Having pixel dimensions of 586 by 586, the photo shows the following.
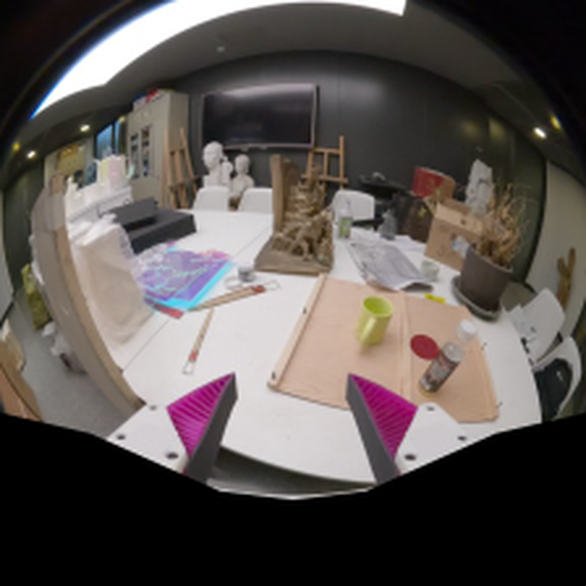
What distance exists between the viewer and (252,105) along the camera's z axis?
1997 millimetres

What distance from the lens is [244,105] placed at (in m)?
2.007

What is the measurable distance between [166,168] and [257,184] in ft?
3.993

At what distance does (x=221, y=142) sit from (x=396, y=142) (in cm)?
211.2

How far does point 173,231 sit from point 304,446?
106.3 centimetres

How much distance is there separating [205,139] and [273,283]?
2748 mm

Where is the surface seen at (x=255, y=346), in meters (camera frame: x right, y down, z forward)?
(-0.092, 0.128, 0.517)

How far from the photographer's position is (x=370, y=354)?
50.8cm

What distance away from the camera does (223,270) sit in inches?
29.92

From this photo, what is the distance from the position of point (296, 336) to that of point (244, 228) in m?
0.821

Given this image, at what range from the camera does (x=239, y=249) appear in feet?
3.100

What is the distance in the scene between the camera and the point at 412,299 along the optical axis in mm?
700

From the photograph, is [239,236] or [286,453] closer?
[286,453]

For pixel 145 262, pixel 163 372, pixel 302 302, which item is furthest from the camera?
pixel 145 262

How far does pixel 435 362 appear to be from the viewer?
374 mm

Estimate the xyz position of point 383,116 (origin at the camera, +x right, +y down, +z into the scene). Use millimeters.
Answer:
(998, -1971, 1830)

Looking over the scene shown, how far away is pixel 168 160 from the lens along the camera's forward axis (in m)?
2.121

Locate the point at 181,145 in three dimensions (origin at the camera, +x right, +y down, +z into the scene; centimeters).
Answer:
(-147.6, -192.0, 225.0)

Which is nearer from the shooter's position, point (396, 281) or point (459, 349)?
point (459, 349)

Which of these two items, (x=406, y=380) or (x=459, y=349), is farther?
(x=406, y=380)

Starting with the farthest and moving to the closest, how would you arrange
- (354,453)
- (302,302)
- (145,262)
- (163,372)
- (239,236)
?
(239,236) > (145,262) > (302,302) > (163,372) > (354,453)

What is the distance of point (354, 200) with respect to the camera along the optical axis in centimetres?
179.7

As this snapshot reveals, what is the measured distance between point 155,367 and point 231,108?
9.703 ft
